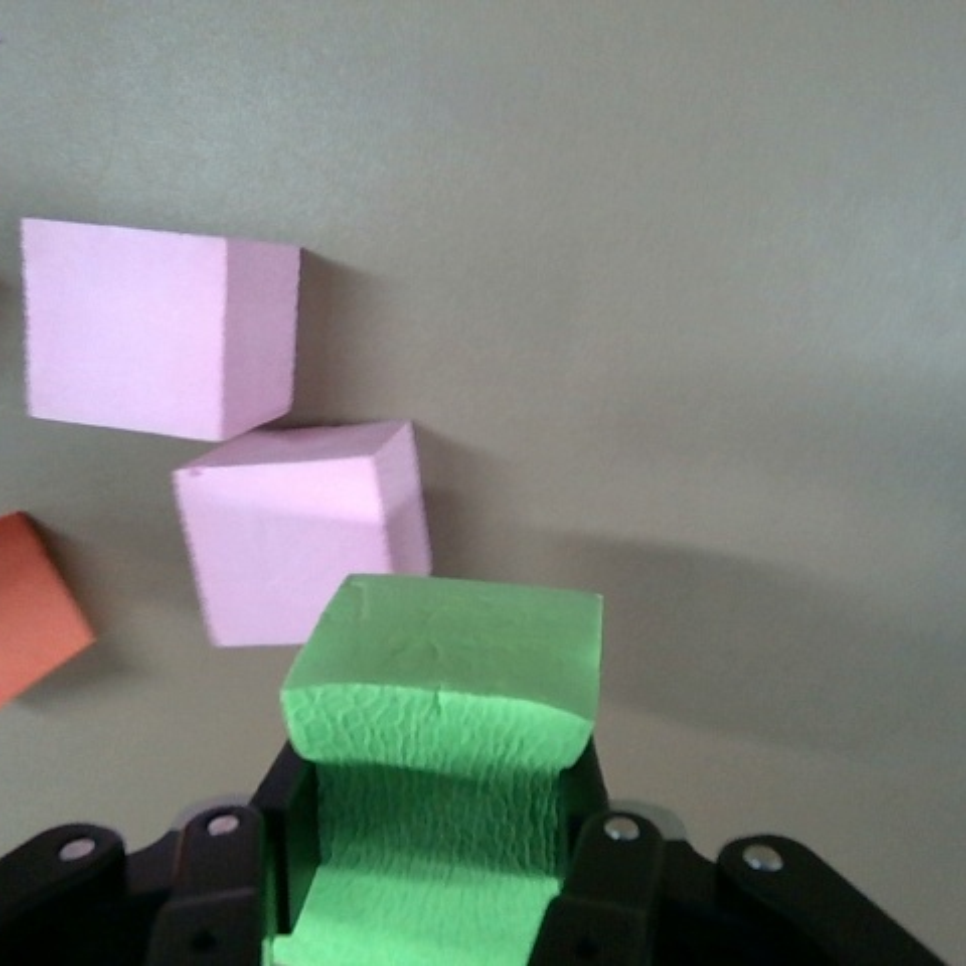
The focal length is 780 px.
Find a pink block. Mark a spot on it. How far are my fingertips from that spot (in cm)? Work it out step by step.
Where the fingertips would meet: at (442, 786), depth: about 16.4 cm
Pink block: at (159, 331), depth: about 22.6 cm
Forward = object depth - fingertip depth = 22.6 - 16.4 = 6.2 cm
Right of the fingertips: about -8.6 cm
Down from the fingertips: about -10.9 cm
Distance = sqrt(forward^2 + right^2 + down^2) = sqrt(6.2^2 + (-8.6)^2 + (-10.9)^2) = 15.2 cm
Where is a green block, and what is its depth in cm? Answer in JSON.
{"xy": [437, 699], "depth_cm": 13.7}
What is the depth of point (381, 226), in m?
0.270
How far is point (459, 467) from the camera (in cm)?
29.0
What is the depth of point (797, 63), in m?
0.243
